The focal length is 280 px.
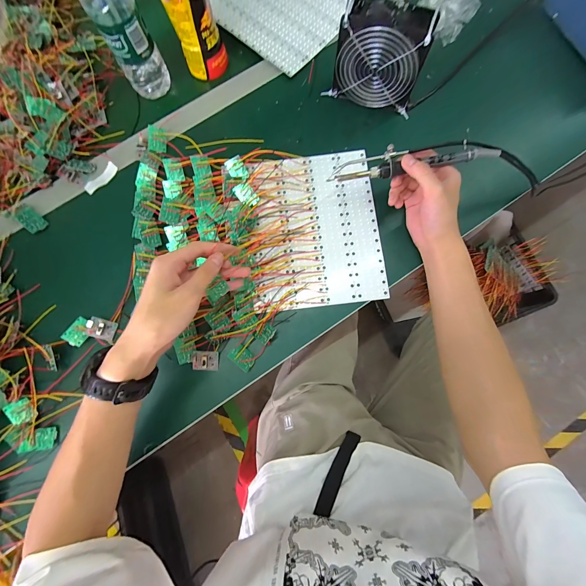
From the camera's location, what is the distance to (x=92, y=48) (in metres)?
0.503

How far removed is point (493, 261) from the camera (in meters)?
0.943

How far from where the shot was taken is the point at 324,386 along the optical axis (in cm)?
50.4

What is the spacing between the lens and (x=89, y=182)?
45.1 centimetres

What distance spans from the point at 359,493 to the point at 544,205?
1605mm

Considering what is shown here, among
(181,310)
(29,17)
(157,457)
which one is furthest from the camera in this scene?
(157,457)

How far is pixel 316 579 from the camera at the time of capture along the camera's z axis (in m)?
0.278

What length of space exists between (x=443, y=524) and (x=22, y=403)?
63.1 cm

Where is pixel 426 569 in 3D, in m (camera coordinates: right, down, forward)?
(0.135, 0.280, 0.286)

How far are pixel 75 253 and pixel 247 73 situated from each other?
0.421 metres

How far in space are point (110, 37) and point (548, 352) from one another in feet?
5.124

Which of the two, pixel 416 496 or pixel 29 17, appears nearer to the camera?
pixel 416 496

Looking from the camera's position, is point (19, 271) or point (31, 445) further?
point (19, 271)

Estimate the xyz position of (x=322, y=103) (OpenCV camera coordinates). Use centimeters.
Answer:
(4.8, -31.3, 46.4)

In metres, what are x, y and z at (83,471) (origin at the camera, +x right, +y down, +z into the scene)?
(-0.207, 0.177, 0.279)

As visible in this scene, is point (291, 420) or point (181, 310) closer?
point (181, 310)

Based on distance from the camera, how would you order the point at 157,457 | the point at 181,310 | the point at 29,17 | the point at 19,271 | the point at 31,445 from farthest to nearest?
1. the point at 157,457
2. the point at 29,17
3. the point at 19,271
4. the point at 31,445
5. the point at 181,310

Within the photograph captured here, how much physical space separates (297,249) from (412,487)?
0.422 m

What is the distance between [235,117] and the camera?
47.0 centimetres

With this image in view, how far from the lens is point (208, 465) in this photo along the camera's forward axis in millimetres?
1058

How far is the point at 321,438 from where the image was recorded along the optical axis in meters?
0.456

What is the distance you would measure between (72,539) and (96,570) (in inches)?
1.65

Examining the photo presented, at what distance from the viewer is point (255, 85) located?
18.85 inches
